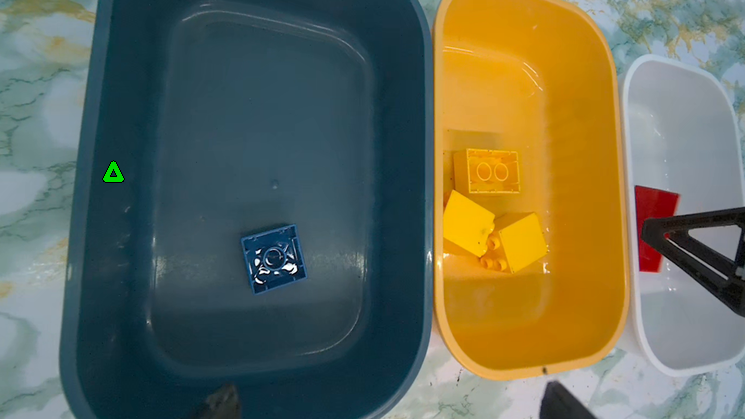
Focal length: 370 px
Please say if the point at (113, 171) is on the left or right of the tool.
Left
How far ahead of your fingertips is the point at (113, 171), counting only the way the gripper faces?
0.096 meters
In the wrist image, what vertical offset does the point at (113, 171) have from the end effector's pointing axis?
Up: 0.020 meters
